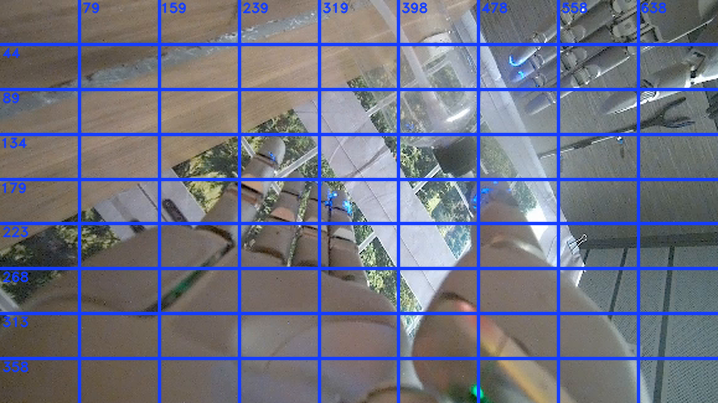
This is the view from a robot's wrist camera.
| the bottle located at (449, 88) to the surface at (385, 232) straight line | 17.0 inches |
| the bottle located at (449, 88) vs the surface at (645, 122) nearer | the bottle located at (449, 88) |
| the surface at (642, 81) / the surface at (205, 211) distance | 21.6 inches |
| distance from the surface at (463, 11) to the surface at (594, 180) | 57.7 inches |
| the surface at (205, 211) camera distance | 16.9 inches |
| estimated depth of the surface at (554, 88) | 12.3 inches |
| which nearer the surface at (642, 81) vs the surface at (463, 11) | the surface at (642, 81) |
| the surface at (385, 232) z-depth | 23.5 inches |
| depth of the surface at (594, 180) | 63.2 inches |
